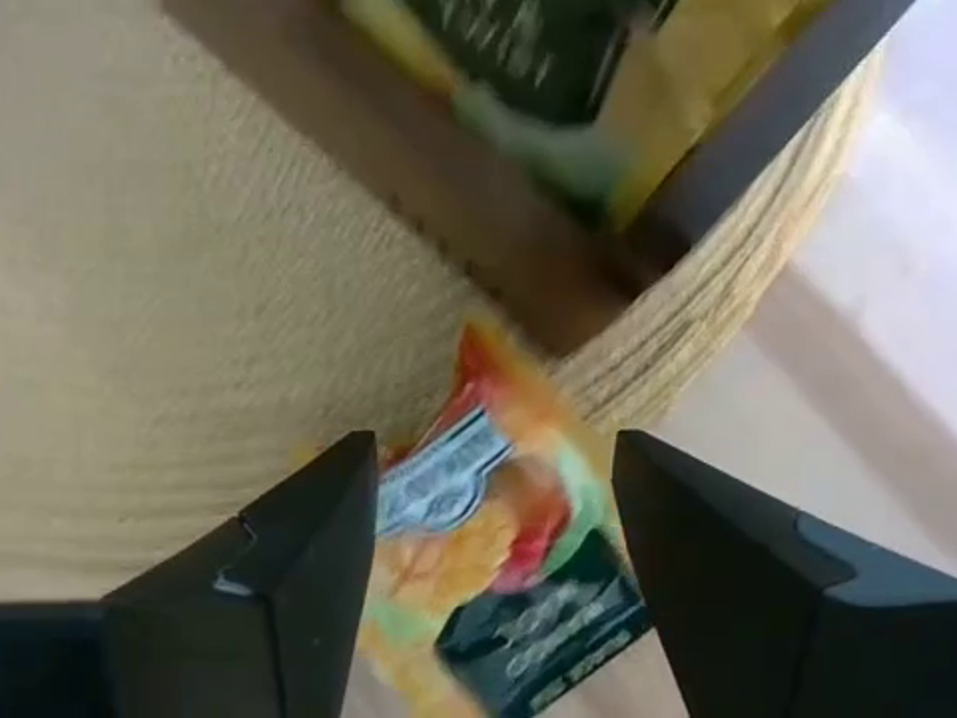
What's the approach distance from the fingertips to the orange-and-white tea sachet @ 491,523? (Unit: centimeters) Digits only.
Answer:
1.0
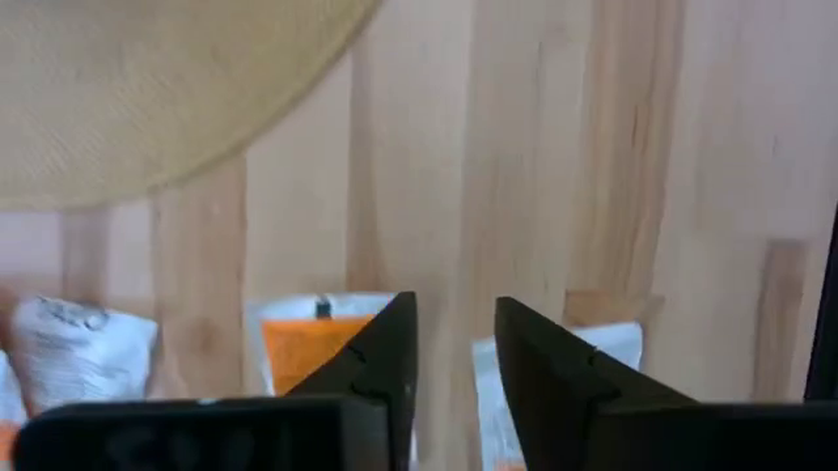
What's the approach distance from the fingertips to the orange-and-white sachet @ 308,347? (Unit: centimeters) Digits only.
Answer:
5.8
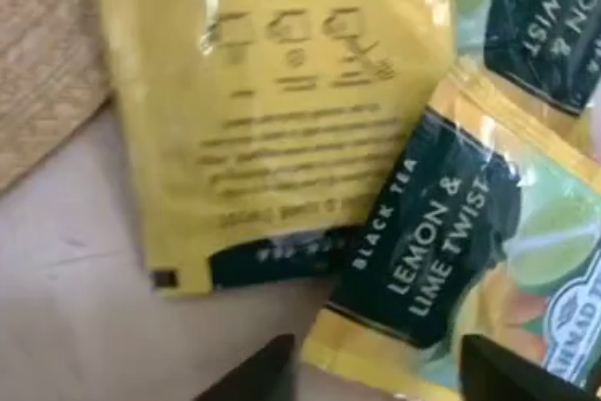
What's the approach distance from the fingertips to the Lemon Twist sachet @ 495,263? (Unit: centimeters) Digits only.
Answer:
1.0
